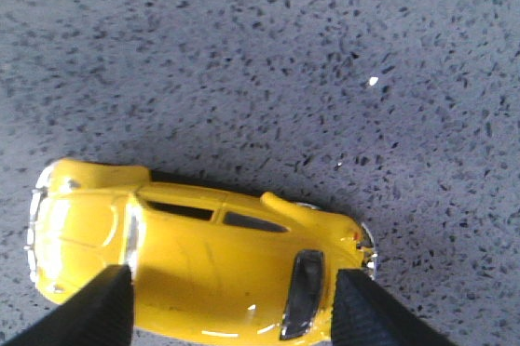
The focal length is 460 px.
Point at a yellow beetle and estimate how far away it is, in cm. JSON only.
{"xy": [234, 270], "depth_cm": 12.2}
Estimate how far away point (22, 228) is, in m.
0.16
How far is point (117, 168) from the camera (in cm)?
14.0
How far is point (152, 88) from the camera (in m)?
0.15
